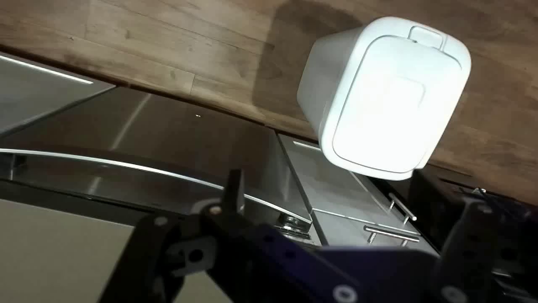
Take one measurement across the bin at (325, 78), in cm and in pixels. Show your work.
Physical span: about 38.3 cm
Edge pixels: (350, 170), (406, 19)
Apparent span = sqrt((406 - 350)^2 + (170 - 19)^2) = 161 px
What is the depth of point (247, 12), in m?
1.210
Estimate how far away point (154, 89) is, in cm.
126.7
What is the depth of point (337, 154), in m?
0.803
